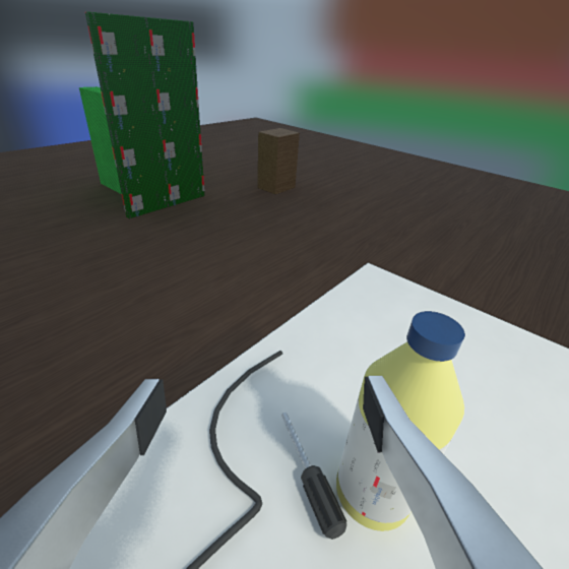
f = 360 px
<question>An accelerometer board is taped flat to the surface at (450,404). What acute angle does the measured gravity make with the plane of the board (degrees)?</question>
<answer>28°</answer>
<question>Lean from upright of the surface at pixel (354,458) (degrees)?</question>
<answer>0°</answer>
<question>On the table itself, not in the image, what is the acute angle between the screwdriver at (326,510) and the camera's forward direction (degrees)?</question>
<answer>24°</answer>
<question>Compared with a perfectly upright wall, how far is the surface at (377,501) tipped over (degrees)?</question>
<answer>0°</answer>
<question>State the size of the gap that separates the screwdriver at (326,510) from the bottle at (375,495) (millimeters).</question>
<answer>6 millimetres</answer>
